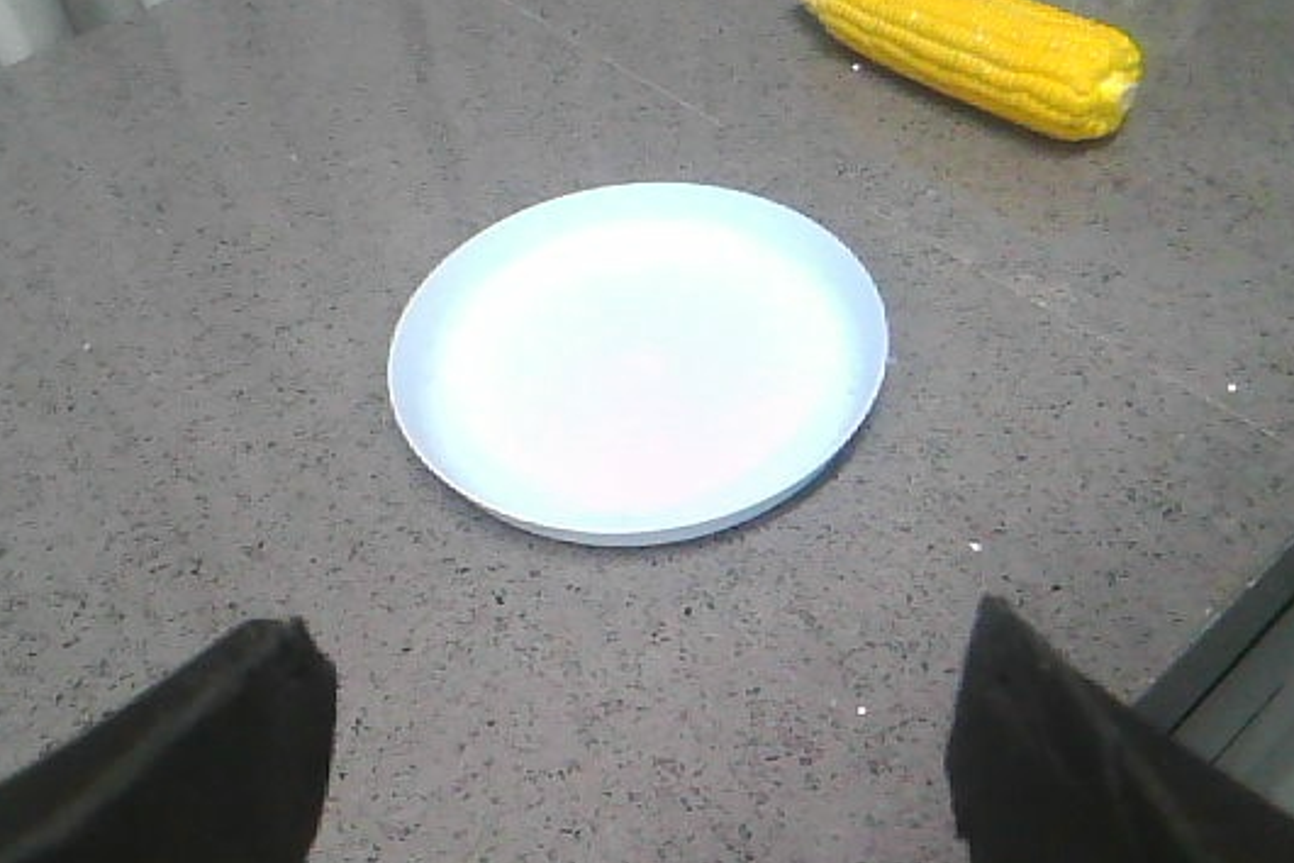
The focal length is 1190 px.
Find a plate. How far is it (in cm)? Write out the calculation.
Location: (632, 364)
Edges: (388, 364), (883, 364)
Size in pixels = 883 − 388 = 495 px
Real size ≈ 18.0 cm
Depth = focal length × real size ÷ size in pixels = 1190 × 18.0 ÷ 495 = 43.3 cm
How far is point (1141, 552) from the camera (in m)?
0.379
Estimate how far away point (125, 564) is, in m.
0.411
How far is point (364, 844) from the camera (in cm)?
33.6
